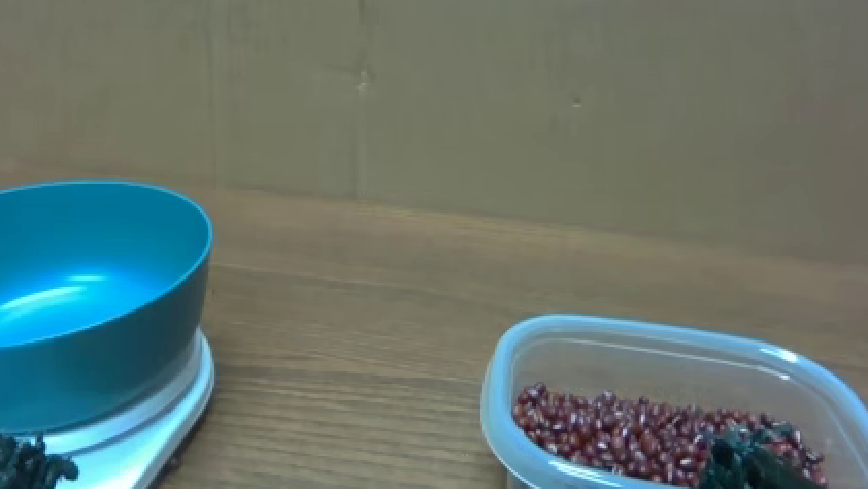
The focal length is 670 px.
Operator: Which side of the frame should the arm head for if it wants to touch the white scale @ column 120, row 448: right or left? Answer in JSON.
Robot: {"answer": "left"}
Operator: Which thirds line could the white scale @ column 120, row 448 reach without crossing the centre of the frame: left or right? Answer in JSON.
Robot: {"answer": "left"}
